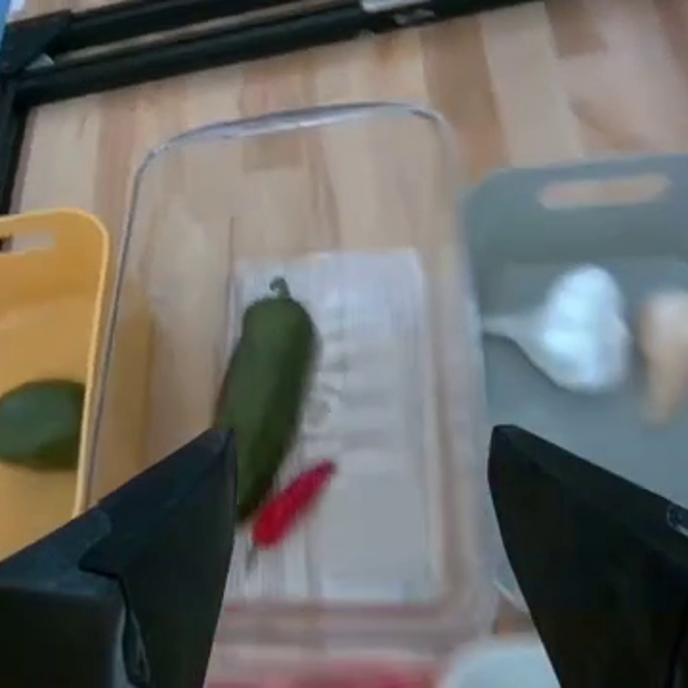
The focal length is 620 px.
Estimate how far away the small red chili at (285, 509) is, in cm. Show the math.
Actual span ~ 5.7 cm
Endpoints: (254, 541), (332, 463)
Span in pixels = sqrt((332 - 254)**2 + (541 - 463)**2) = 110 px
Distance from the camera = focal length * actual span / span in pixels = 620 * 5.7 / 110 = 32.1 cm
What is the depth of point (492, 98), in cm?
40.4
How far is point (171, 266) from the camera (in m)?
0.404
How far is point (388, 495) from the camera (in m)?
0.318
